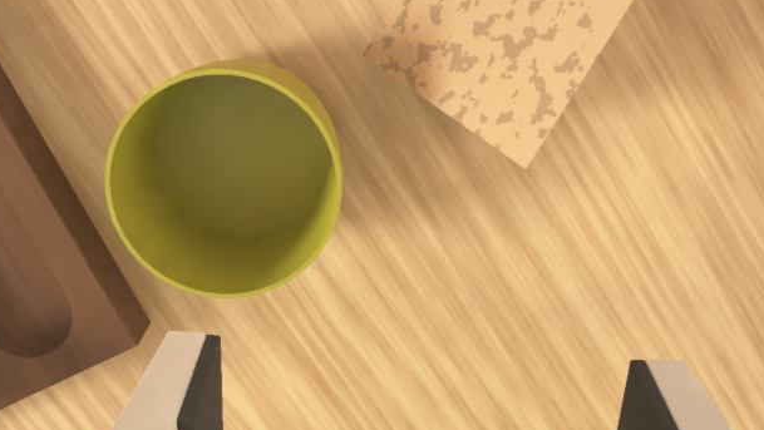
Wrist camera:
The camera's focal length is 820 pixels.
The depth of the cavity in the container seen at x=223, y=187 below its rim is 3.7 centimeters.
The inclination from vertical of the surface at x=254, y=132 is 90 degrees.
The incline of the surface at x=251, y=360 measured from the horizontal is 0 degrees.
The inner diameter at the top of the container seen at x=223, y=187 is 5.1 centimeters.
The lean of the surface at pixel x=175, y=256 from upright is 1 degree.
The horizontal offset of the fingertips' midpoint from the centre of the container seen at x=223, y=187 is 4.5 centimeters.
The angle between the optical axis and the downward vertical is 17 degrees.
